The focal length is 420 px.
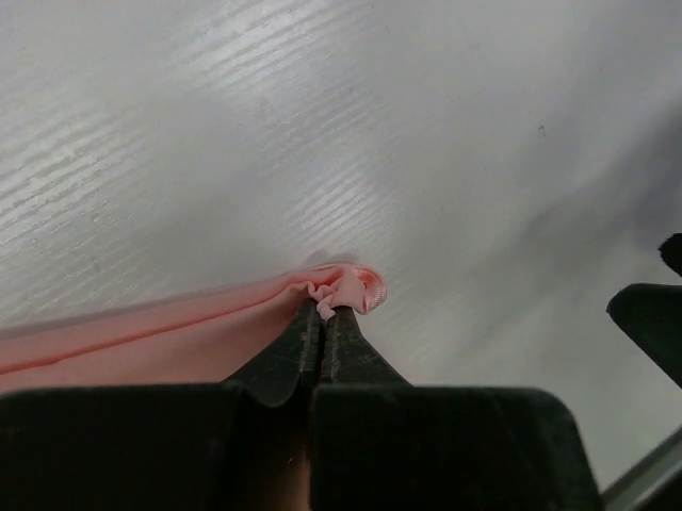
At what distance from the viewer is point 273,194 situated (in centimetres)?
13.5

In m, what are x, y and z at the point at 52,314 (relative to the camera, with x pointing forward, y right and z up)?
(0.123, -0.087, -0.016)

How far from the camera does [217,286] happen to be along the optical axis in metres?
0.14

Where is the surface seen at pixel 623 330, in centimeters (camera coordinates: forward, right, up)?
(12.1, 8.2, -2.0)

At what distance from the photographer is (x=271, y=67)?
12.3cm

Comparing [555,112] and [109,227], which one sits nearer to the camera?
[109,227]

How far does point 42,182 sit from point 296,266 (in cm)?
7.7

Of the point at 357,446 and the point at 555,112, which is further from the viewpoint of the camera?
the point at 555,112

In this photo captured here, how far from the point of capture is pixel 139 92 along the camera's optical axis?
11.3 cm

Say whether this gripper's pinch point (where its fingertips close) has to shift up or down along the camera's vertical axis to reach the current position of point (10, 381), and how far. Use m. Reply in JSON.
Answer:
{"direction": "down", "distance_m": 0.019}

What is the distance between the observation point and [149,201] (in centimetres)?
12.3

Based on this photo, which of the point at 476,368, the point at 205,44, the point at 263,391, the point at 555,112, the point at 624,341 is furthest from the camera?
the point at 624,341

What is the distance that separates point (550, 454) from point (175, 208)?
12.0 cm

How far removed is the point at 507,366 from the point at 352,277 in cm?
10.3

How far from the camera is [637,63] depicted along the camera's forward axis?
17.1 cm

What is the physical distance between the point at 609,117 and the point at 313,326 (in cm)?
15.6

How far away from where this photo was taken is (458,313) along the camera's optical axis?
178 millimetres

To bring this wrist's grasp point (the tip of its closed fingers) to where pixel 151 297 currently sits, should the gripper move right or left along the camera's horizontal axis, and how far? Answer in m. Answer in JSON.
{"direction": "left", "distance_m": 0.055}

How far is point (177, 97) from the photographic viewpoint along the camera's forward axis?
11.7cm

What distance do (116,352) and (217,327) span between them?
0.03 meters

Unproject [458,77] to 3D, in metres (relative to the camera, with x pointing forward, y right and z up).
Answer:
(0.145, 0.040, 0.065)

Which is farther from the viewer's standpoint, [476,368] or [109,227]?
[476,368]

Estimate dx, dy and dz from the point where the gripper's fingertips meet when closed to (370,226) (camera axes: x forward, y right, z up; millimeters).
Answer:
(1, 15, 29)

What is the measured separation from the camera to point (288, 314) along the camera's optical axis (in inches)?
5.79

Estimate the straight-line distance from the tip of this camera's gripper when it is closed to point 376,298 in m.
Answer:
0.02

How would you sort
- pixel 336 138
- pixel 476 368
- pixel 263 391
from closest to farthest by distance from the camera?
pixel 263 391 → pixel 336 138 → pixel 476 368
